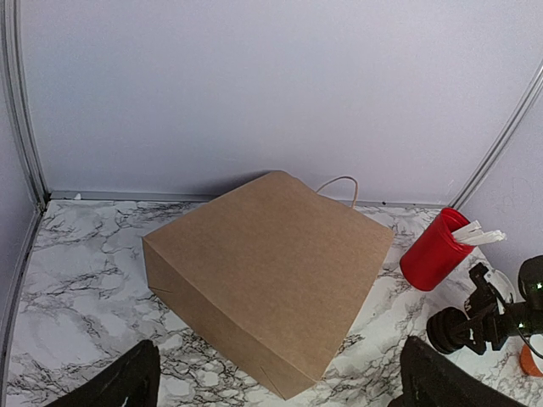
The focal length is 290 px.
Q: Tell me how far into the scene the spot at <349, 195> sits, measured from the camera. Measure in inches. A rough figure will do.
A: The depth is 28 inches.
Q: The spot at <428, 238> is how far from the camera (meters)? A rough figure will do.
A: Maybe 0.51 meters.
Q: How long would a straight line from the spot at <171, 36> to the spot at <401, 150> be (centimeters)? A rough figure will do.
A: About 55 centimeters.
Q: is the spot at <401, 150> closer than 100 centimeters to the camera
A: Yes
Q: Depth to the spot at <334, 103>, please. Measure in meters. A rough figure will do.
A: About 0.51 meters.
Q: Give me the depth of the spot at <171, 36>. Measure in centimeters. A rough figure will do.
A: 36 centimeters or so.
